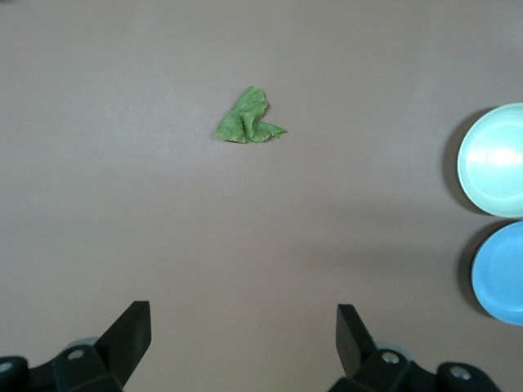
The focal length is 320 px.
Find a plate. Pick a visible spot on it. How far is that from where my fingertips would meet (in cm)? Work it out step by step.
Where the fingertips would meet: pixel (244, 319), depth: about 16.4 cm
Plate: pixel (491, 150), depth: about 56.0 cm
Ahead = object depth - fingertip depth = 56.0 - 16.4 = 39.6 cm
Right of the fingertips: about 41.6 cm
Down from the fingertips: about -14.9 cm
Total distance = sqrt(ahead^2 + right^2 + down^2) = sqrt(39.6^2 + 41.6^2 + (-14.9)^2) = 59.3 cm
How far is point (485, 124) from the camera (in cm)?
55.1
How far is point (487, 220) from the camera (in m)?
0.59
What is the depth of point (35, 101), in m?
0.59
